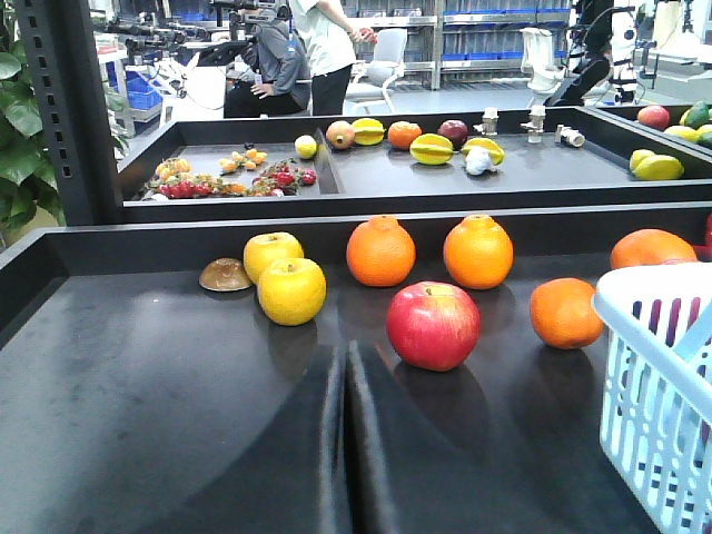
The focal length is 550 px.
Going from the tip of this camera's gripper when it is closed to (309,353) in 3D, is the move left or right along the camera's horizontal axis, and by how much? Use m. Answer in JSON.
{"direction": "left", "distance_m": 0.034}

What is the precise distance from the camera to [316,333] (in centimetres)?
66.2

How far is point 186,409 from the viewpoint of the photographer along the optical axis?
0.533 meters

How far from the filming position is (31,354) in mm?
628

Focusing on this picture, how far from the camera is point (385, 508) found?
0.205ft

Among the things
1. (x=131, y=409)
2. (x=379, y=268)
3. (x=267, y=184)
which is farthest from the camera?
(x=267, y=184)

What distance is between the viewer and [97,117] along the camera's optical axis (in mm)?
799

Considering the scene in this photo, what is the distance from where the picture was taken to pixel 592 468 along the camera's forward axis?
0.453 m

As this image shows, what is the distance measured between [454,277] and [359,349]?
667 mm

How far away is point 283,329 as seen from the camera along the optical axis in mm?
668

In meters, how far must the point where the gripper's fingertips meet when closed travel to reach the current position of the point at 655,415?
0.337

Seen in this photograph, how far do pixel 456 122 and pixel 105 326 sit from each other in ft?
3.594

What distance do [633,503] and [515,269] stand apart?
16.98 inches

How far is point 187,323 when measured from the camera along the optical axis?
0.689 metres

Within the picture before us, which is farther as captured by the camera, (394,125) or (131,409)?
(394,125)

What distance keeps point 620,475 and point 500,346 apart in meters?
0.199

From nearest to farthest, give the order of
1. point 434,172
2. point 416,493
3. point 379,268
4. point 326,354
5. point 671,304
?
point 416,493 < point 326,354 < point 671,304 < point 379,268 < point 434,172

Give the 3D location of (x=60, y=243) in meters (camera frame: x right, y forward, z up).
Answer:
(-0.404, 0.809, -0.006)

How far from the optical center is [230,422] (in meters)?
0.515

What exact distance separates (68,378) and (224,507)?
599 mm

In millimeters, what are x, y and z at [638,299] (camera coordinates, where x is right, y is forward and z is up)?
(240, 448, -49)

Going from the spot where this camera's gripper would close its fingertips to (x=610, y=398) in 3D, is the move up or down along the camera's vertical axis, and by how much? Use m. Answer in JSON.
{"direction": "down", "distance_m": 0.095}

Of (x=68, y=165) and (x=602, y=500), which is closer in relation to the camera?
(x=602, y=500)

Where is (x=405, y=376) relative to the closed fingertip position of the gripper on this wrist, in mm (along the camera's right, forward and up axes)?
(68, 456, -114)

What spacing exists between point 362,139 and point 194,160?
18.32 inches

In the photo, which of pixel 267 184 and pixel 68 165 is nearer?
pixel 68 165

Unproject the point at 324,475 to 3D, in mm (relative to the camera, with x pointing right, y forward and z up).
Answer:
(-2, 71, -30)
